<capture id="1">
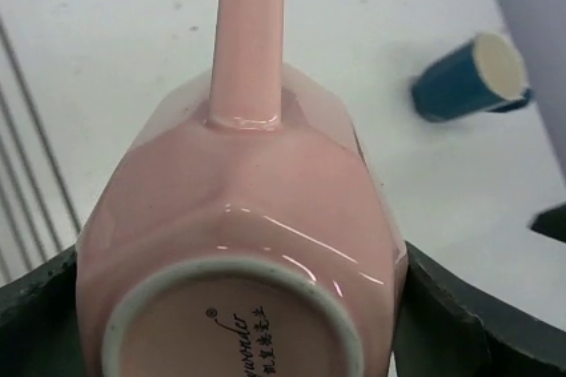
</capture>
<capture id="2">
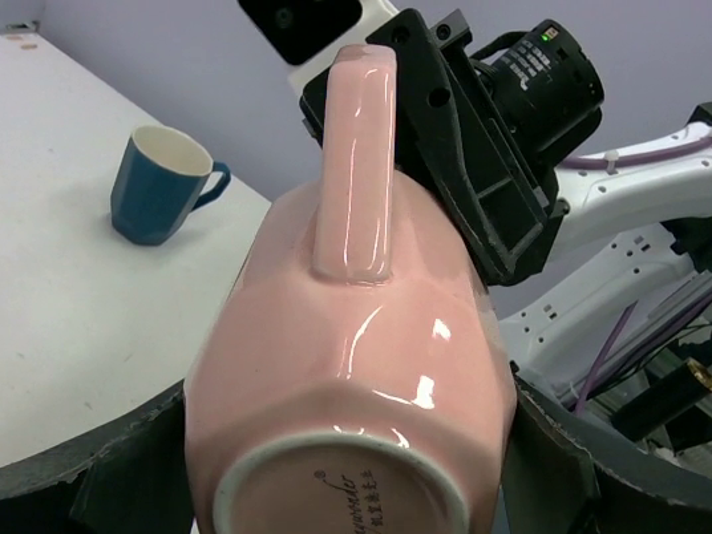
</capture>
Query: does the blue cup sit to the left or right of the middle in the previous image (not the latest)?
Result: Right.
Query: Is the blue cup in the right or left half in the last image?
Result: Left.
